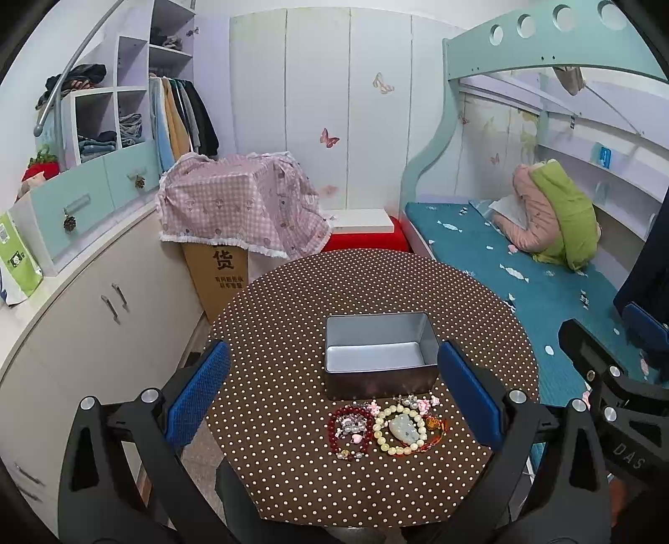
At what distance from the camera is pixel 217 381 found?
0.309ft

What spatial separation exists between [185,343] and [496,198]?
2.308 m

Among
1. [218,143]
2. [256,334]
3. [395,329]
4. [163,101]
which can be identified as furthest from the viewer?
[218,143]

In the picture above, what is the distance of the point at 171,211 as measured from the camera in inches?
37.80

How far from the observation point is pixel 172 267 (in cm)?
104.2

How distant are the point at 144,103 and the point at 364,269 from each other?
1.296 m

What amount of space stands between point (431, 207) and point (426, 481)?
1695 mm

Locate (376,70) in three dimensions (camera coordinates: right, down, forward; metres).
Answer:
(0.261, -1.246, 1.231)

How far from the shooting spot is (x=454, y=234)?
1.325 m

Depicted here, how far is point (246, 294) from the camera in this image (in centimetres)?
49.8

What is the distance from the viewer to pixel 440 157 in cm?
154.0

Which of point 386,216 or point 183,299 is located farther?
point 386,216

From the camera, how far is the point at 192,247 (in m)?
1.098

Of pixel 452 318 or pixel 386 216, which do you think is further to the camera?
pixel 386 216

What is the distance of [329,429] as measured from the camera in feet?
0.886

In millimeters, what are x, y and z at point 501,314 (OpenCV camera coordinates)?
(327, 88, 420)

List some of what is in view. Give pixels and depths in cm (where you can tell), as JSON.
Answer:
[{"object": "open rectangular metal tin", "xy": [379, 356], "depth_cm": 36.7}, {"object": "cream bead bracelet", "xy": [399, 429]}, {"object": "dark red bead bracelet", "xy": [350, 427]}, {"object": "polka-dot worktop", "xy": [293, 301], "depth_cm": 48.0}]

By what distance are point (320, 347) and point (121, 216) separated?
1.009m
